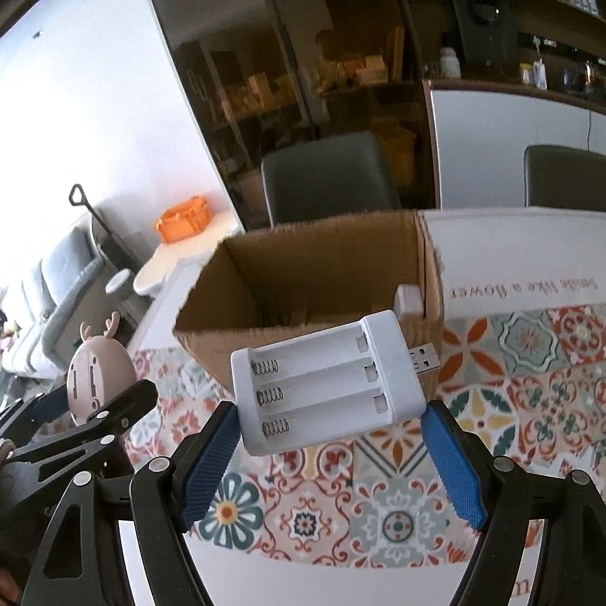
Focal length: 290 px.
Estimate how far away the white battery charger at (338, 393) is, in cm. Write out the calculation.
Actual size ≈ 4.3 cm
Endpoints: (322, 331), (350, 435)
Size in the image = √((350 − 322)² + (435 − 331)²) = 108 px
Depth = focal length × actual size ÷ size in the image = 290 × 4.3 ÷ 108 = 11.5 cm
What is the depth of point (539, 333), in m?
0.317
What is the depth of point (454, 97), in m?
0.653
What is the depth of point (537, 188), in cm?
47.9
